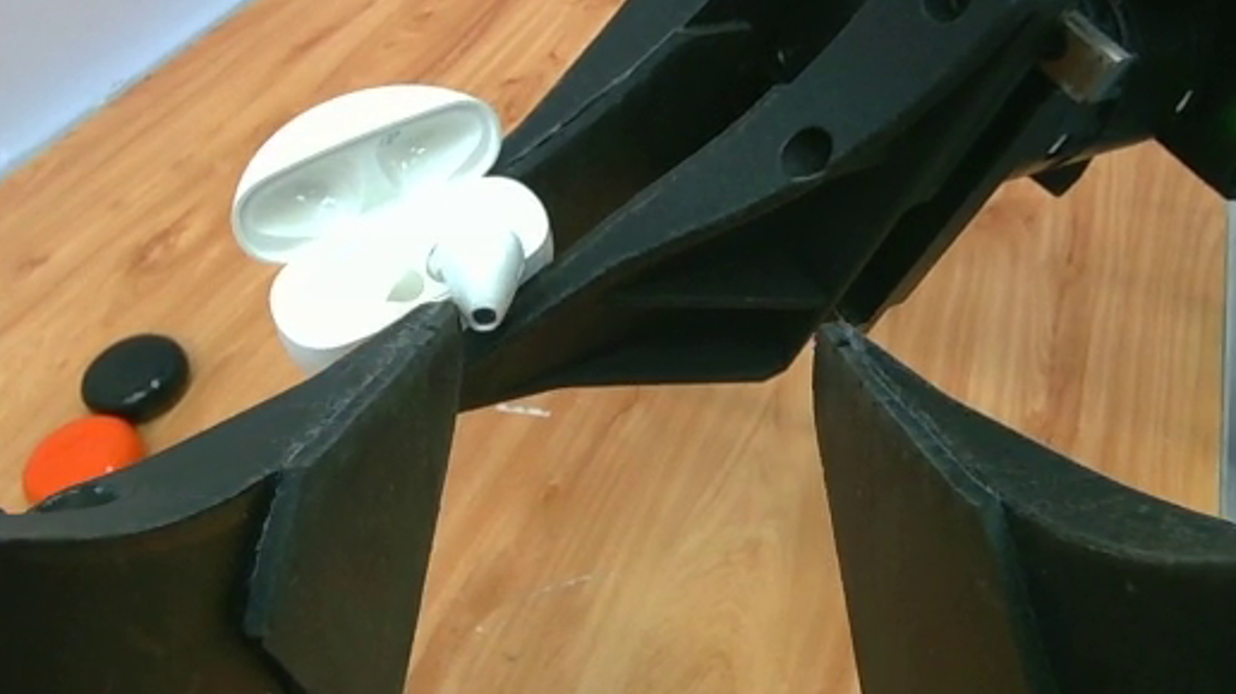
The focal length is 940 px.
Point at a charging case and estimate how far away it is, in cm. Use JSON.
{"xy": [358, 190], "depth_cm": 15.7}
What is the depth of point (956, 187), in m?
0.178
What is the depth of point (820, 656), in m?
0.349
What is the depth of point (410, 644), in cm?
12.0
